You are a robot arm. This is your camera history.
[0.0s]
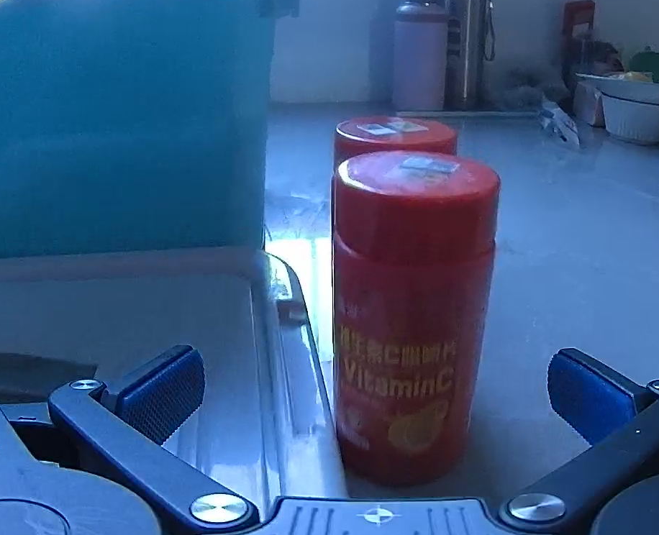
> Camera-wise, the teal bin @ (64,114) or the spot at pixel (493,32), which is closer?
The teal bin @ (64,114).
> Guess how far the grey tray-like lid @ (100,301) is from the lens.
26.6cm.
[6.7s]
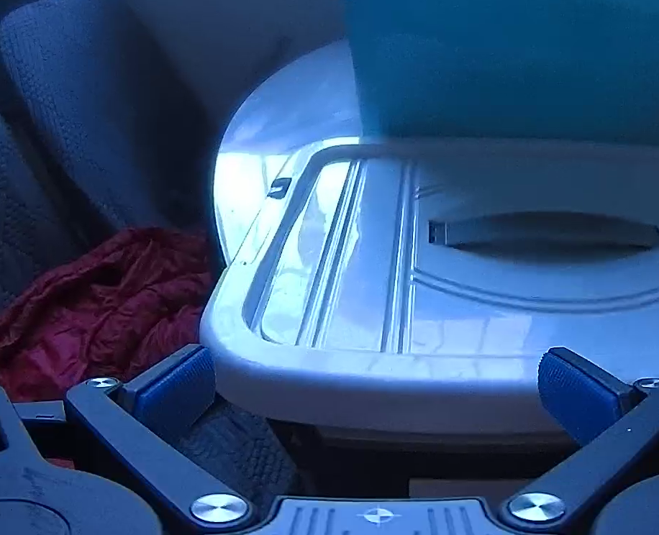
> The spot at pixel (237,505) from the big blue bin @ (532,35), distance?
34.0cm.
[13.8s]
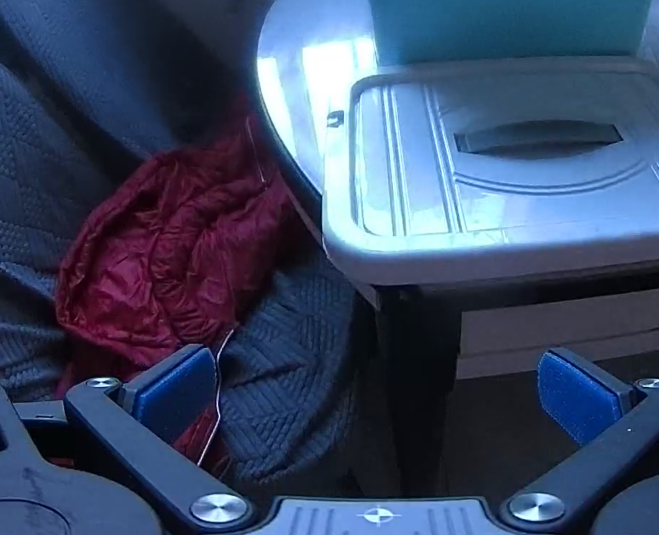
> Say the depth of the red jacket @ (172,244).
71.4cm.
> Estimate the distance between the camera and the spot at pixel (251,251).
72.3cm.
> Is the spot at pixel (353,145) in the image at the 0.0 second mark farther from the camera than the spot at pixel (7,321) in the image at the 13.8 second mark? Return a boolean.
False
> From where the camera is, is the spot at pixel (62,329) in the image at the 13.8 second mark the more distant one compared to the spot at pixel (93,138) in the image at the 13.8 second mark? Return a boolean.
False
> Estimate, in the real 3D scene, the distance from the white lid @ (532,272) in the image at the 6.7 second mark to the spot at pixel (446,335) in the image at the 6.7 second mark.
6.2cm.
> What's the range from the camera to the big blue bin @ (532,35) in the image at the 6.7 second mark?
31.3cm.
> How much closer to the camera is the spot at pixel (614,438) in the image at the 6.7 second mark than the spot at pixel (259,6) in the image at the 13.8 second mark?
93.1cm.
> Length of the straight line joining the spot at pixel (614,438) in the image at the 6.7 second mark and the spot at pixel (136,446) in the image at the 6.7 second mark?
7.5cm.
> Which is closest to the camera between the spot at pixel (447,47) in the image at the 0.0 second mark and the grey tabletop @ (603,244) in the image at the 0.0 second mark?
The grey tabletop @ (603,244) in the image at the 0.0 second mark.
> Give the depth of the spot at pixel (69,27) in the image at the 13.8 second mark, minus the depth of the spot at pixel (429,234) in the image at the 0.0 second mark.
59.1cm.
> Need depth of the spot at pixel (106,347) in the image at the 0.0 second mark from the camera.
23.2cm.
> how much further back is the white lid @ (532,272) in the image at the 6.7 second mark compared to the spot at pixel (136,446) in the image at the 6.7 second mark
16.6cm.
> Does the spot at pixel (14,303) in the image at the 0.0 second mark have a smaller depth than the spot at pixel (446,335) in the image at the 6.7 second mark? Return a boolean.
False
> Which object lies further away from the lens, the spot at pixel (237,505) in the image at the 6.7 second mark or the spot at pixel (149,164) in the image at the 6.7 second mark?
The spot at pixel (149,164) in the image at the 6.7 second mark.
